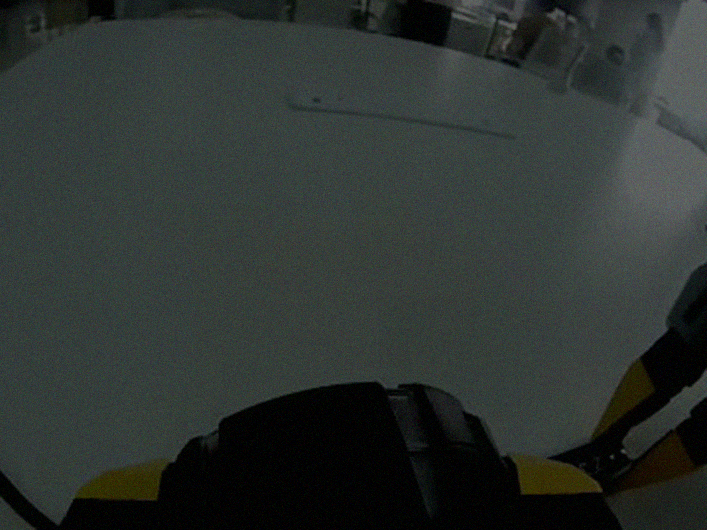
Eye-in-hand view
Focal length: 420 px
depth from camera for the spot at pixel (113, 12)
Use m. 3.68 m.
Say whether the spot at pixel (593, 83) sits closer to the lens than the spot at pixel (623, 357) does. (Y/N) N.
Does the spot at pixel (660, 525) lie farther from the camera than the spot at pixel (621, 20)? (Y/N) N.
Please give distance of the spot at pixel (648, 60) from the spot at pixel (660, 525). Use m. 4.89 m.
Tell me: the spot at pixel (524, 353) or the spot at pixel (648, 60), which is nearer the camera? The spot at pixel (524, 353).
